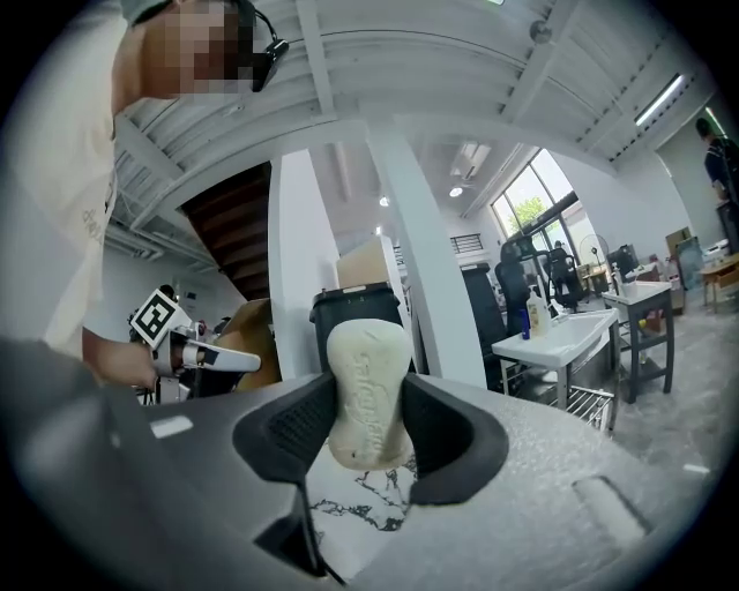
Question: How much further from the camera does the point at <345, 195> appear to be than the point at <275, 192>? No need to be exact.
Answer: approx. 3.9 m

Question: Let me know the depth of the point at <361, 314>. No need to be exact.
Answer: approx. 1.0 m

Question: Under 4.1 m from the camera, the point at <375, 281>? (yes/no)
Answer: yes

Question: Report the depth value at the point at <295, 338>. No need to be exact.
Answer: approx. 1.0 m

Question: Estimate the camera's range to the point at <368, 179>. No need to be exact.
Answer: approx. 4.7 m

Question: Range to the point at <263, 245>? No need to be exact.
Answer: approx. 2.0 m

